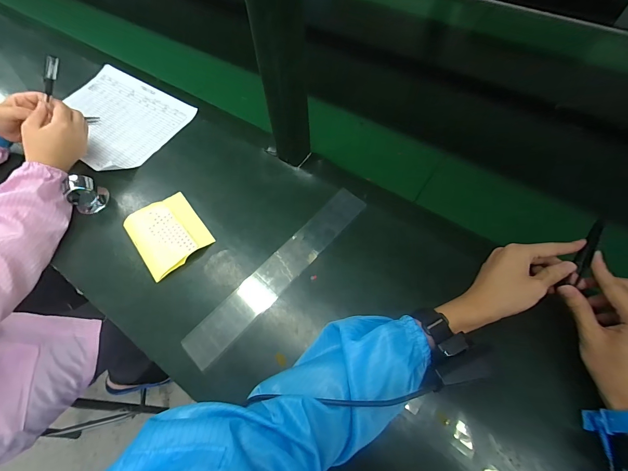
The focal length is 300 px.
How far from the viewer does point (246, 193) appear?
497 mm

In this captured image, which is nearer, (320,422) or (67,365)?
(320,422)

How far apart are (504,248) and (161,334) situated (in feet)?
1.476

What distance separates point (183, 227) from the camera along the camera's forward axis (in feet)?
1.504

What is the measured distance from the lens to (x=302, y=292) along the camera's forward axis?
409mm

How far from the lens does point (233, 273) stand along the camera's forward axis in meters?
0.432

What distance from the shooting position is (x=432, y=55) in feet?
2.962

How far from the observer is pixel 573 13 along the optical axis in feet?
2.225

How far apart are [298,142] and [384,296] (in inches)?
10.53

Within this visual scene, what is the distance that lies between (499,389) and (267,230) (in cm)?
36.4

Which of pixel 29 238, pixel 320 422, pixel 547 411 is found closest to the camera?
pixel 320 422

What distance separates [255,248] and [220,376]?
0.574 feet

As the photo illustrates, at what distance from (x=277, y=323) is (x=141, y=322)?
18.5cm

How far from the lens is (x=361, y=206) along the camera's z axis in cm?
47.1

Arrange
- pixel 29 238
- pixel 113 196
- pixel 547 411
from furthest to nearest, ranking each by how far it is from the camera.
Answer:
pixel 113 196
pixel 29 238
pixel 547 411

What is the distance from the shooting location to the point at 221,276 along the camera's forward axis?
1.413 ft

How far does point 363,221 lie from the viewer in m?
0.464

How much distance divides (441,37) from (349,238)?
789mm

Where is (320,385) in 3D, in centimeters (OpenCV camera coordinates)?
(0.6, 14.9, 29.7)

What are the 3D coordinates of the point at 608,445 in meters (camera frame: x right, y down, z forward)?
(0.309, 0.220, 0.316)

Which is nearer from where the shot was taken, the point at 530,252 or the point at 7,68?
the point at 530,252

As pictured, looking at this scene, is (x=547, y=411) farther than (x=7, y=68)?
No

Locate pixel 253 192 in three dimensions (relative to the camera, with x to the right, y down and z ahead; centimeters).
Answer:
(-10.0, -7.2, 49.8)
